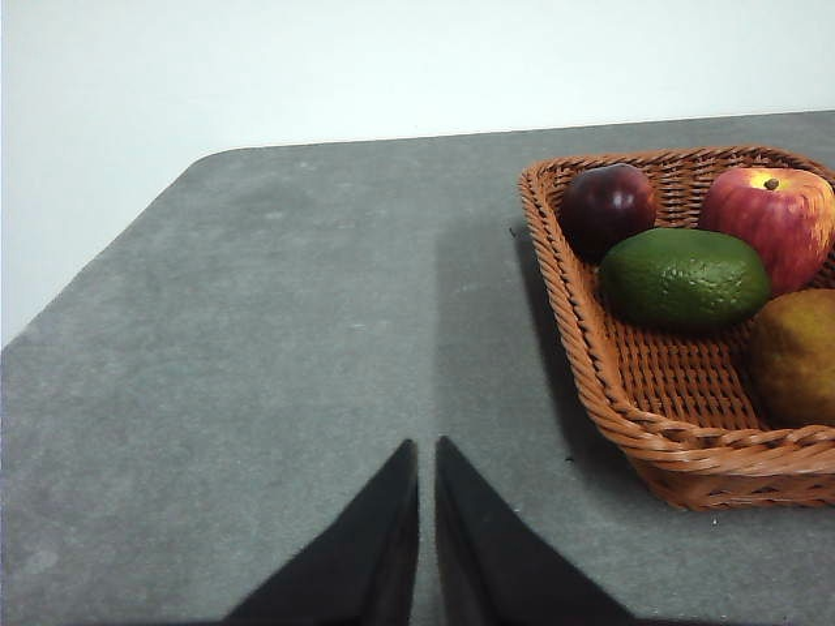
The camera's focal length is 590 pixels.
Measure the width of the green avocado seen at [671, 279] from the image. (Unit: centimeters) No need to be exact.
About 5 cm, judging by the image.

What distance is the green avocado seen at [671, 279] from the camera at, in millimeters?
Maybe 296 mm.

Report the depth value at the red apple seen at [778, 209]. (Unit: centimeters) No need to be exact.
The red apple seen at [778, 209] sits about 31 cm away.

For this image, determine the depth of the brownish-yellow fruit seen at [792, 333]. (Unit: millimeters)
Maybe 248 mm.

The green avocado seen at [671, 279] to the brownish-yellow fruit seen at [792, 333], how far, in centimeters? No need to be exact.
That's roughly 6 cm.

